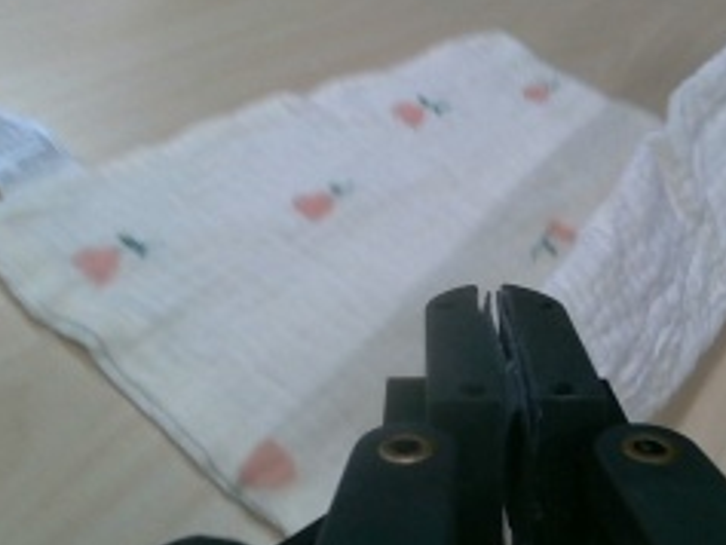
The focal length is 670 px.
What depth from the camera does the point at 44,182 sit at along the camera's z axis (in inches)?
10.22

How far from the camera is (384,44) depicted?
1.206 ft

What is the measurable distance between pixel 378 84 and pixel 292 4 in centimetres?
8.9

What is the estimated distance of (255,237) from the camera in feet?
0.826

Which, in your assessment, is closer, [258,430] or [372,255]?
[258,430]

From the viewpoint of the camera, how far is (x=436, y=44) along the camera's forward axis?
374 mm

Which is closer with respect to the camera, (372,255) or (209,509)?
(209,509)

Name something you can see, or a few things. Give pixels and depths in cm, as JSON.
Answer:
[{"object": "cloth", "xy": [298, 221], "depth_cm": 26.0}]

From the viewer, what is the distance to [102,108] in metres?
0.295

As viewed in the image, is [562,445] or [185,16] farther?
[185,16]

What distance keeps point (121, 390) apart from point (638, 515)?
0.567ft

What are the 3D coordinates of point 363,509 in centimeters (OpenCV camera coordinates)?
(0.0, 2.3, 6.2)

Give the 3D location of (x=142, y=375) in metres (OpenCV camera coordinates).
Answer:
(-0.066, 0.031, 0.206)

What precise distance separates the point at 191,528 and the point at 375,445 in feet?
0.402

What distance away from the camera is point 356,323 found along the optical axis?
0.228 m

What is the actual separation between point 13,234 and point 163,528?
0.404 feet

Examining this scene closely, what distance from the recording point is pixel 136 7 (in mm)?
360

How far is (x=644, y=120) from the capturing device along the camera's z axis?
347 millimetres
